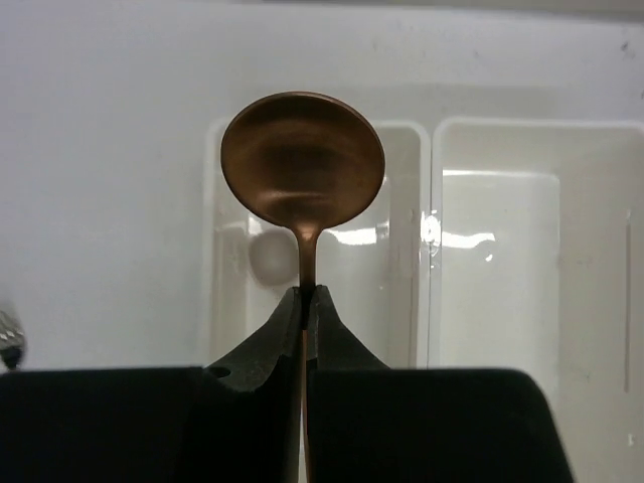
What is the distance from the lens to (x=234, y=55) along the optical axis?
1.144ft

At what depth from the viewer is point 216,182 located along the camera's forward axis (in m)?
0.257

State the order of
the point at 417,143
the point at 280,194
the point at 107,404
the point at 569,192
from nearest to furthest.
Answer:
1. the point at 107,404
2. the point at 280,194
3. the point at 417,143
4. the point at 569,192

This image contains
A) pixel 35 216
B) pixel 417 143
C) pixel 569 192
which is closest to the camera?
pixel 417 143

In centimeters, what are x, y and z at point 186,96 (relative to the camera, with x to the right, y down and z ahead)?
(-12.1, -13.1, 34.8)

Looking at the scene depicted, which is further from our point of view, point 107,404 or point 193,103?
point 193,103

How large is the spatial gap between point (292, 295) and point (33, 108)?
14.15 inches

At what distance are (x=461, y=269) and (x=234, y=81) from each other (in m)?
0.255

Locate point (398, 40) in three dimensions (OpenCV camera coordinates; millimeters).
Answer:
(66, -179, 347)

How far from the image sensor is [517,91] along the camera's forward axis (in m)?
0.344

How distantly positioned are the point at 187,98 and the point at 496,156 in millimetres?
264

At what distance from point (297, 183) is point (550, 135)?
21.1cm

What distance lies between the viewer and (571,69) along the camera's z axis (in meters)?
0.344

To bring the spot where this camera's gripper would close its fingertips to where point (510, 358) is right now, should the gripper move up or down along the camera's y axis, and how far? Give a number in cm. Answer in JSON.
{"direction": "down", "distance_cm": 7.7}

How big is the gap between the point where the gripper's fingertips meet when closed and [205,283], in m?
0.122

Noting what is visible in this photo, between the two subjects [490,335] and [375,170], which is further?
[490,335]

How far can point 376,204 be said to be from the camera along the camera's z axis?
0.337 metres

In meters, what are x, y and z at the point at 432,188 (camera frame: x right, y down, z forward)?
(0.068, -0.035, 0.249)

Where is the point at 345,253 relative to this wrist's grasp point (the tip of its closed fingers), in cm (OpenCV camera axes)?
(2.3, -1.2, 18.9)

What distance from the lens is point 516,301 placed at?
1.097ft

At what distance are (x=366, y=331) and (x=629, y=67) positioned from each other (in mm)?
324

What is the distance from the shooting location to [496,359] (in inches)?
13.13

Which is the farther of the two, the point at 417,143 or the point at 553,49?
the point at 553,49

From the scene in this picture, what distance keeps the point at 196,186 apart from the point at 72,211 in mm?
112

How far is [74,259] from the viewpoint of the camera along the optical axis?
34.6cm

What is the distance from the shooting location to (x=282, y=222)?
5.57 inches

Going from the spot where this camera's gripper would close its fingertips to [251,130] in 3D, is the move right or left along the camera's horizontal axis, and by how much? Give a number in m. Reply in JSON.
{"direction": "left", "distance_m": 0.020}
